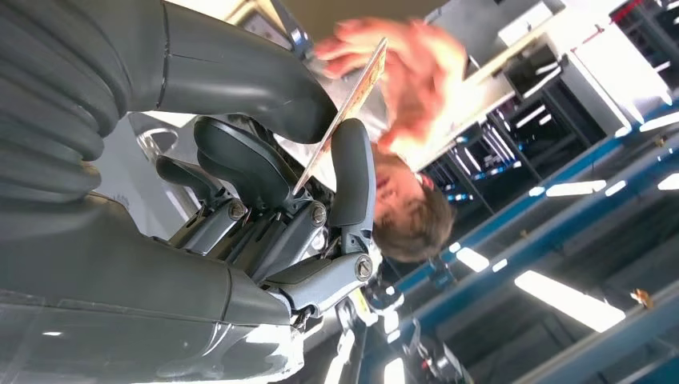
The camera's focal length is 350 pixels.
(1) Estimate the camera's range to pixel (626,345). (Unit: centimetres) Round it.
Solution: about 191 centimetres
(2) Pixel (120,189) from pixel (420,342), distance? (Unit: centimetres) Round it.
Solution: about 183 centimetres
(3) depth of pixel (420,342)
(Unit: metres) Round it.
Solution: about 2.12 metres
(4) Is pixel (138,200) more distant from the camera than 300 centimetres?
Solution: no
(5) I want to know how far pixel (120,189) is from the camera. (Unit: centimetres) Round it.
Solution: about 136 centimetres
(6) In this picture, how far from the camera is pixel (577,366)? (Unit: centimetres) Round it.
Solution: about 198 centimetres
